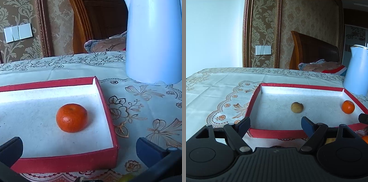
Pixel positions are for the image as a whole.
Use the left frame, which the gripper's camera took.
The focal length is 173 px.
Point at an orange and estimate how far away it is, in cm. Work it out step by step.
Position in the image: (71, 117)
Edge pixels: (55, 118), (88, 118)
Span in the image = 88 − 55 = 33 px
Real span ≈ 4.4 cm
Depth = focal length × real span ÷ span in the image = 173 × 4.4 ÷ 33 = 23.1 cm
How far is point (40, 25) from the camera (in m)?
1.018
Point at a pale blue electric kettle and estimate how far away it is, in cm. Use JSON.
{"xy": [154, 30], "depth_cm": 31.6}
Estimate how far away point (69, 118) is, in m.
0.224
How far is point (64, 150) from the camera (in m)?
0.207
